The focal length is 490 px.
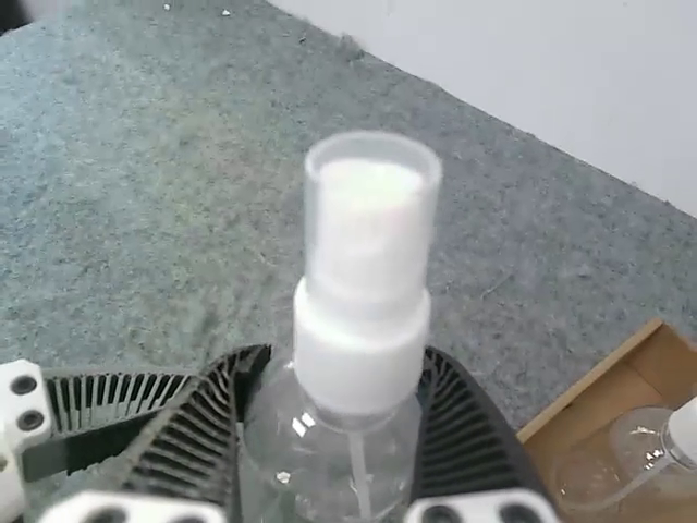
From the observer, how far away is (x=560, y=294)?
1.395 ft

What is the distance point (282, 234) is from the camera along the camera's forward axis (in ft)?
1.371

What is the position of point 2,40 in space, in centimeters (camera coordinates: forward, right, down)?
(56.4, -41.2, -25.7)

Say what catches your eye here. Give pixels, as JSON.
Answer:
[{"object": "clear bottle", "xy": [328, 463]}]

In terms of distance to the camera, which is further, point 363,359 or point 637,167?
point 637,167

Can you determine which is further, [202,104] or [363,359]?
[202,104]

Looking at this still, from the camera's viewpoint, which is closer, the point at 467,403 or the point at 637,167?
the point at 467,403

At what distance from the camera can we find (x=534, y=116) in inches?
21.66

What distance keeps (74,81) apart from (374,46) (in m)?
0.343

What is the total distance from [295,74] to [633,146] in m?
0.364

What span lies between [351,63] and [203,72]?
168 millimetres

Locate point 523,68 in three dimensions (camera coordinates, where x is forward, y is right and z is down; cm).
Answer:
(52.3, 17.5, -20.6)

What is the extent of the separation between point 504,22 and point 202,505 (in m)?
0.541

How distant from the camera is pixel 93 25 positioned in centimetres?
58.1

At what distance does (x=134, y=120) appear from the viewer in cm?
48.8

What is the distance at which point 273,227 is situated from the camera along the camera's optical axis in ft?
1.384

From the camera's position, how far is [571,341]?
1.316 ft

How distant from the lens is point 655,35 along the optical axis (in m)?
0.435
